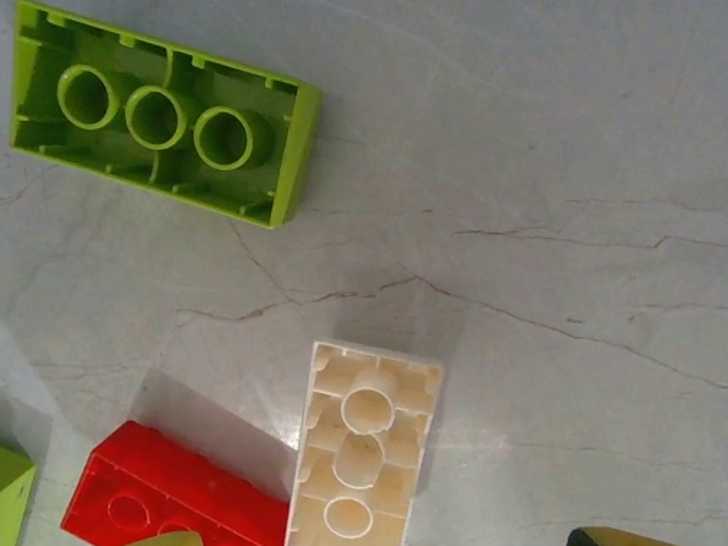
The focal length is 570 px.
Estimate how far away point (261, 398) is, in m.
0.17
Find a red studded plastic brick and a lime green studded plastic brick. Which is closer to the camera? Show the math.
Red studded plastic brick: at (144, 486), depth ≈ 15.9 cm
Lime green studded plastic brick: at (150, 114), depth ≈ 12.8 cm
Compare the depths: 12.8 < 15.9
Closer: lime green studded plastic brick
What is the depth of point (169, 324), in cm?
16.3
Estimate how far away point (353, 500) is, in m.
0.15
